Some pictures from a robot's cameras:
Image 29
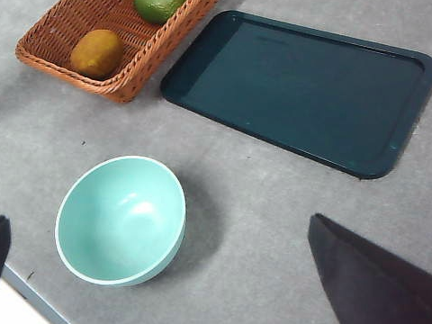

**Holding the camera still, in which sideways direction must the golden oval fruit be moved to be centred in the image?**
right

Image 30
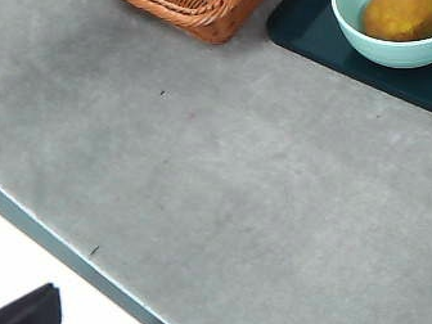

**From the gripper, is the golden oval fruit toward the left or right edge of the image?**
right

